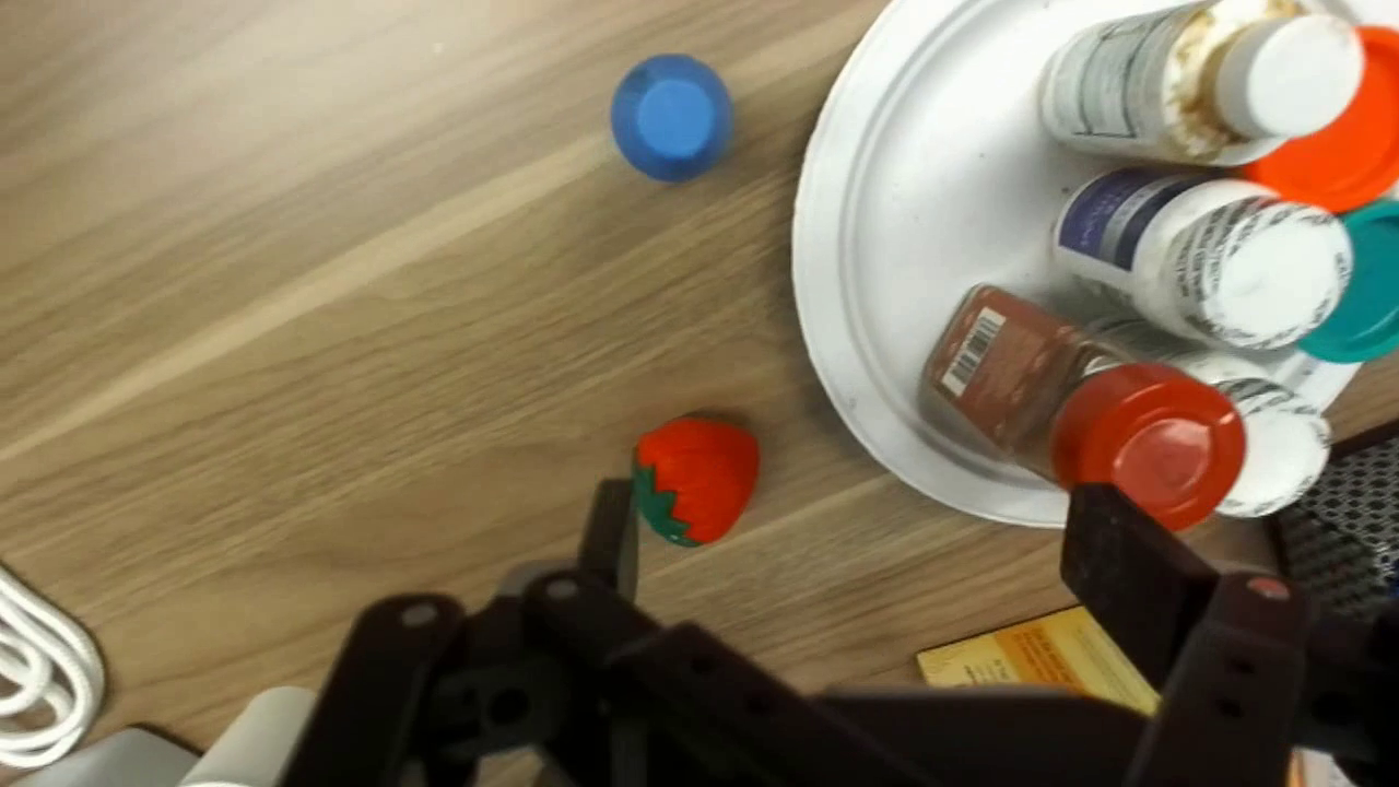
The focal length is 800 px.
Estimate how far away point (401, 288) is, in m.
0.287
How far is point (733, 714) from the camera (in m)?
0.084
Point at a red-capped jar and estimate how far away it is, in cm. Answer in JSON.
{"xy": [1148, 443], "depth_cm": 18.9}
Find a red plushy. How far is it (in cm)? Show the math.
Pixel: (701, 477)
Opposite edges: (695, 417), (695, 547)
Size in pixels = 547 - 417 = 130 px
Real size ≈ 4.6 cm
Depth = focal length * real size / size in pixels = 800 * 4.6 / 130 = 28.3 cm
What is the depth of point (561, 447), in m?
0.311
